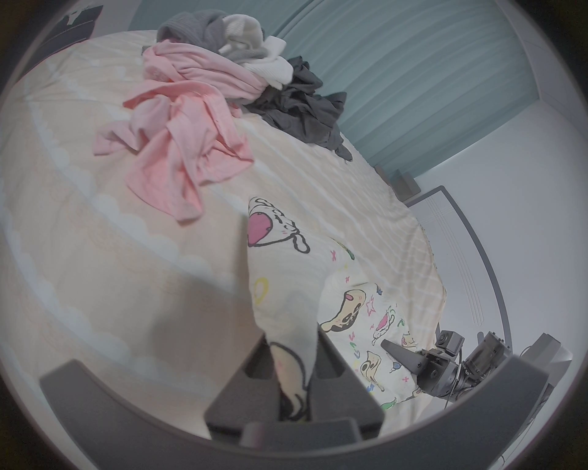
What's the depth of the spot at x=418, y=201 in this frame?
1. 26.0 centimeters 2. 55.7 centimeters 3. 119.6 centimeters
3
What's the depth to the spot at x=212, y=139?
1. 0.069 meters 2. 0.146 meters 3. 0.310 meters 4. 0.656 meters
2
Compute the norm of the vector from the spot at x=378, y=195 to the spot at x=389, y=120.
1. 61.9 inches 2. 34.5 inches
2
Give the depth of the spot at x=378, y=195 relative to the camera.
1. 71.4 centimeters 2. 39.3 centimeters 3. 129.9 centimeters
1
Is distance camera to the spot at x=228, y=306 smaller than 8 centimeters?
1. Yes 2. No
2
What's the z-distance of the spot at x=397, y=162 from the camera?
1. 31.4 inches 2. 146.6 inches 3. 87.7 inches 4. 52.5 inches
4
